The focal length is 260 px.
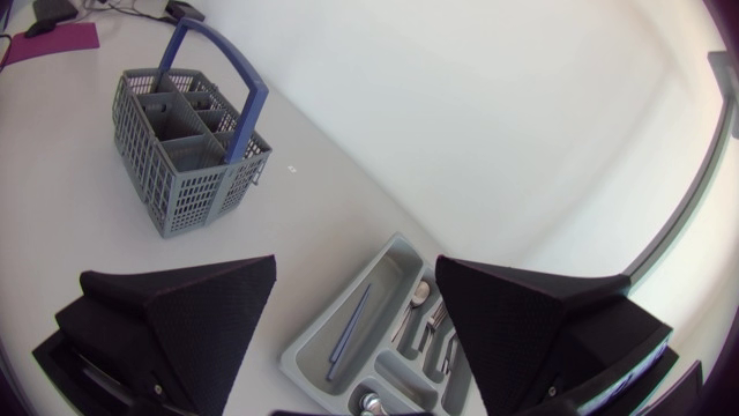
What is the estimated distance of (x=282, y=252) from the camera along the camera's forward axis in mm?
377

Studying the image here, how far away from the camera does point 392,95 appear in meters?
0.702

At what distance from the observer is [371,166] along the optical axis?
782 mm

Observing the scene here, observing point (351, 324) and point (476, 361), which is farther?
point (351, 324)

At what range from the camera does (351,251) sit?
1.584 ft

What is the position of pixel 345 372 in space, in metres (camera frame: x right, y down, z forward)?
(-0.017, 0.224, 0.277)

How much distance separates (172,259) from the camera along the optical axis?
0.815ft

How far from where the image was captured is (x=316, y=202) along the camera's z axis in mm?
521

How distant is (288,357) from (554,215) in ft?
2.509

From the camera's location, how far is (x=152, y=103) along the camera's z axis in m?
0.258

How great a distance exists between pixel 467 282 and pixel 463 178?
67.2 cm

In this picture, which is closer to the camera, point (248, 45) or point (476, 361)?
point (476, 361)

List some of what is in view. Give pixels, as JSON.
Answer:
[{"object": "organizer", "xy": [310, 348]}]

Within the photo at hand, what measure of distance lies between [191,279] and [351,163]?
2.362 feet

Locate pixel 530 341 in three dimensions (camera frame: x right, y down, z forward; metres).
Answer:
(0.040, 0.034, 0.045)

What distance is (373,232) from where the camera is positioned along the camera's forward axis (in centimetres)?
57.6

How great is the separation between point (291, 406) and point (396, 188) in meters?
0.642

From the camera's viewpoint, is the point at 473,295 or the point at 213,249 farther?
the point at 213,249
